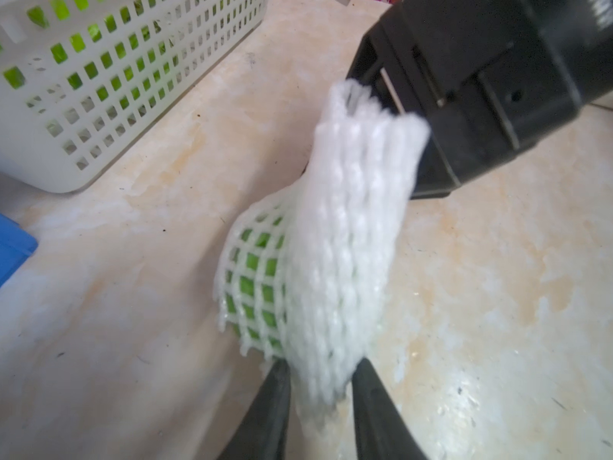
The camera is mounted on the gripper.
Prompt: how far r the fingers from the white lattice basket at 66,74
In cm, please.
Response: 17.7 cm

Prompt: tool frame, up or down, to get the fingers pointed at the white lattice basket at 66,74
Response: up

